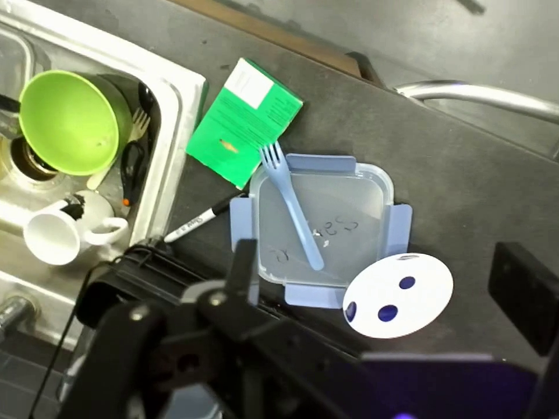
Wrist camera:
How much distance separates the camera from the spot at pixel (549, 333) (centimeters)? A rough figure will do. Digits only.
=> 12
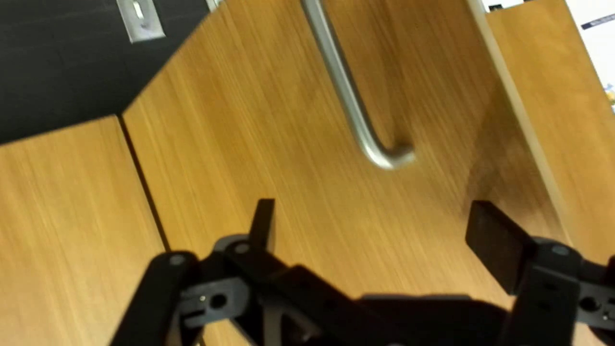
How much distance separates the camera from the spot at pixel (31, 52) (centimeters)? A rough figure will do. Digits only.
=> 62
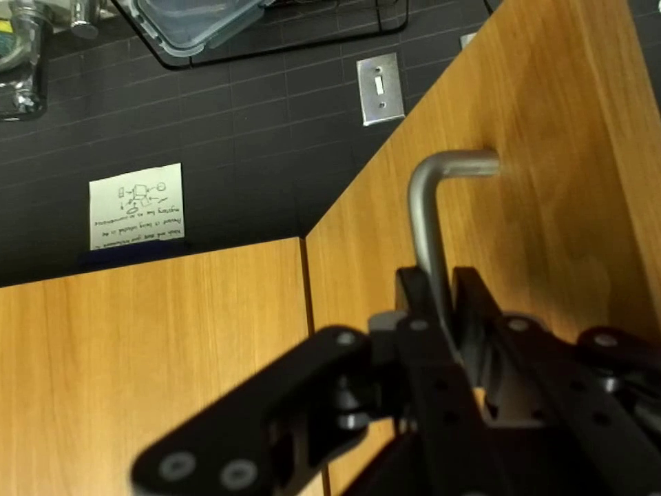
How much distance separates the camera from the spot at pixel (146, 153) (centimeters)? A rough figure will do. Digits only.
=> 86
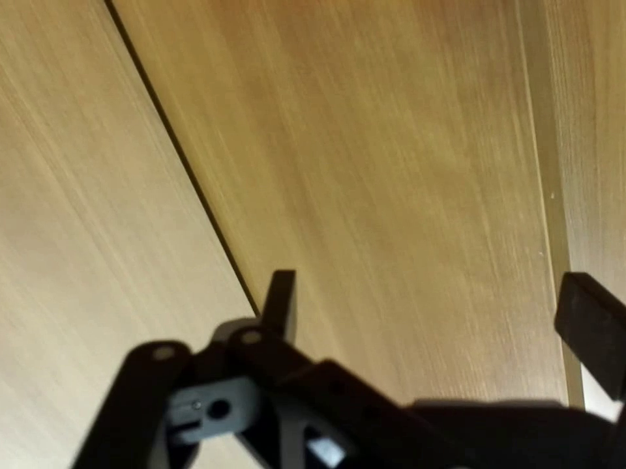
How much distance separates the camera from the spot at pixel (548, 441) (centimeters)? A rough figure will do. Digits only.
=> 8
